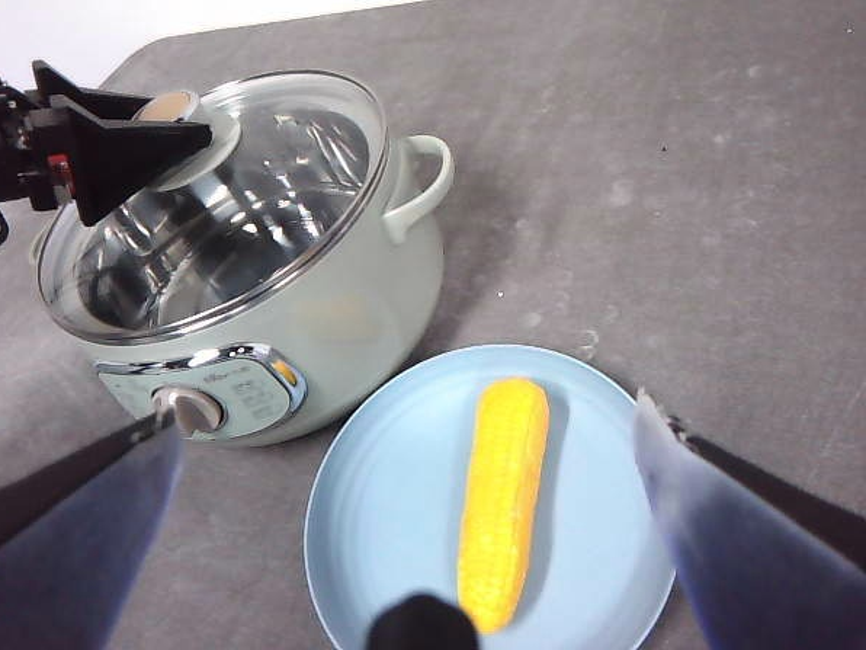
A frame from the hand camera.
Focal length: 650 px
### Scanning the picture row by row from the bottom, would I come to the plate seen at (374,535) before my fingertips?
Yes.

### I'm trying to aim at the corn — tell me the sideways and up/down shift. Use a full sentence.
You point straight at the corn after moving 47 millimeters to the right and 139 millimeters down.

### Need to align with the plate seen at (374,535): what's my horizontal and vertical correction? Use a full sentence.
Getting the TCP in line with the plate takes 21 millimeters to the left and 189 millimeters down.

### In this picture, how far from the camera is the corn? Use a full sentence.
As far as I can tell, the corn is 328 millimeters from the camera.

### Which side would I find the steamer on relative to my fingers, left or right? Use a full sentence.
For alignment with the steamer, the direction of travel is left.

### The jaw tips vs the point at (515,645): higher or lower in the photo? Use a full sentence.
In the photo, the jaw tips appear higher than the point at (515,645).

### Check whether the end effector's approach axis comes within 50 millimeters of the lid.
no

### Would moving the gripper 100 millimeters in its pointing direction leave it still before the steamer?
yes

